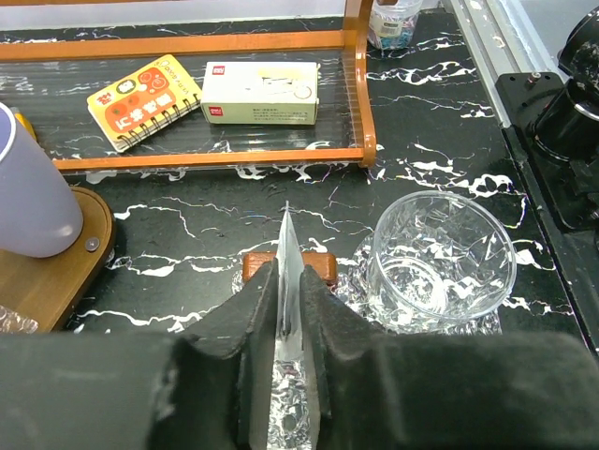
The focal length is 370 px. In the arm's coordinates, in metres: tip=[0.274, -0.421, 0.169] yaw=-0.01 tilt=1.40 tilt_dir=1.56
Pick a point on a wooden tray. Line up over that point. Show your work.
Wooden tray: at (42, 290)
Where the gripper would land: (288, 274)
Gap right in the image ≈ -0.190 m
Gap up in the image ≈ 0.038 m (measured in the arm's xy plane; from this camera angle, the point appears below the landing spot)
Image right, in the arm's axes = (cos(yaw), sin(yaw)) = (cos(-0.01), sin(-0.01)) = (1.000, -0.010)
Image up, in the arm's axes = (-sin(yaw), cos(yaw)) = (0.010, 1.000)
Move = gap right × image right + gap up × image up = -0.190 × (1.000, -0.010) + 0.038 × (0.010, 1.000) = (-0.190, 0.040) m
Target = tip + move = (0.274, -0.421) + (-0.190, 0.040) = (0.084, -0.381) m
Distance to move = √((-0.190)² + 0.040²) = 0.194 m
Already lined up (within 0.02 m)? 0.194 ≥ 0.02, so no
